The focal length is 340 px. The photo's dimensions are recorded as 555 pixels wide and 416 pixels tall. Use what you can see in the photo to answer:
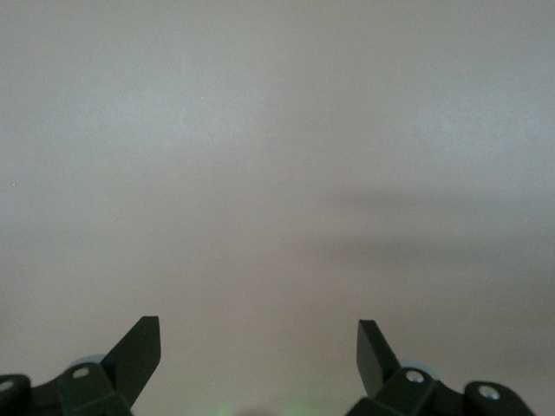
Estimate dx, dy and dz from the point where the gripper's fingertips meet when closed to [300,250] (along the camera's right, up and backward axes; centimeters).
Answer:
(4.7, -0.8, -45.2)

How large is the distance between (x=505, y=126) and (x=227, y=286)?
0.569 metres

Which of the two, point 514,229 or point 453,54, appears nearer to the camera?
point 453,54

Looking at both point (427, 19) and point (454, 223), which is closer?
point (427, 19)

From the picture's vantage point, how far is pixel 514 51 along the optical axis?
55.5 cm

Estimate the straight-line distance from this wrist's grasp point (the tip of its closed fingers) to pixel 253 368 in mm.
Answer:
550

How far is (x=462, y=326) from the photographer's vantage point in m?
0.632

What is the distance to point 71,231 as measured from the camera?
2.035 ft

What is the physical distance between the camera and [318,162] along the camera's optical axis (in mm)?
592

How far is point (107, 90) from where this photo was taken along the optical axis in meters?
0.580

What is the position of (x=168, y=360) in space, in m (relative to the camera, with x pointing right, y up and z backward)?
(-0.219, -0.292, -0.657)

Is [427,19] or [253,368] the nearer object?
[427,19]

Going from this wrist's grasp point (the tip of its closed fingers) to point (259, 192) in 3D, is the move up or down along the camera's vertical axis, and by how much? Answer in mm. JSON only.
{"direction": "up", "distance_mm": 96}

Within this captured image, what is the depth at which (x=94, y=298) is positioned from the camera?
2.099 feet

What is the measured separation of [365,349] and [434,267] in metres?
0.544

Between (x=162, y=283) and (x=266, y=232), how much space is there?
0.725ft

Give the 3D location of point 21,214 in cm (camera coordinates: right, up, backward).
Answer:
(-48.0, -0.5, -61.7)

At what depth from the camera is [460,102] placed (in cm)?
57.1

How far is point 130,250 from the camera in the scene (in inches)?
24.55

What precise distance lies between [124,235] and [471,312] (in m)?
0.664

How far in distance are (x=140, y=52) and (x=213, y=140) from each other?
19.2cm

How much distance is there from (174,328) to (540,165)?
0.731 metres

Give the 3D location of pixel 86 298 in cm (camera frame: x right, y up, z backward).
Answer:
(-37.2, -16.7, -64.0)

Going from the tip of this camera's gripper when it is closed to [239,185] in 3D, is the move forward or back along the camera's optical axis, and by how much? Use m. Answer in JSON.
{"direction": "forward", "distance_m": 0.437}

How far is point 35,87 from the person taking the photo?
1.907 ft
